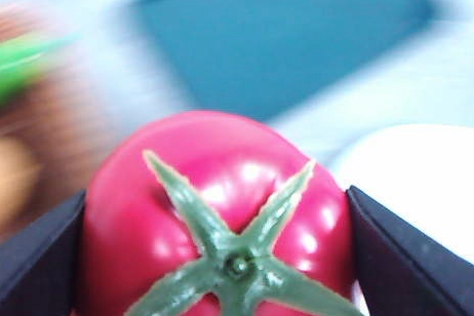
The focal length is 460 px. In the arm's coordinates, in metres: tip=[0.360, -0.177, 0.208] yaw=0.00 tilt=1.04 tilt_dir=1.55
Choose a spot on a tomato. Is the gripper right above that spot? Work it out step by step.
Tomato: at (218, 228)
Where the gripper would land: (223, 201)
Gap right in the picture ~ -0.003 m
Gap up in the picture ~ -0.016 m
Picture right, in the arm's axes = (cos(yaw), sin(yaw)) = (cos(0.00), sin(0.00)) = (1.000, 0.000)
Picture up, in the arm's axes = (-sin(yaw), cos(yaw)) = (0.000, 1.000)
Move = gap right * picture right + gap up * picture up = -0.003 * (1.000, 0.000) + (-0.016) * (0.000, 1.000) = (-0.003, -0.016) m
Target = tip + move = (0.360, -0.177) + (-0.003, -0.016) = (0.357, -0.193) m
Length of the move = sqrt((-0.003)**2 + (-0.016)**2) = 0.016 m
Lined up (within 0.02 m)? 0.016 < 0.02, so yes
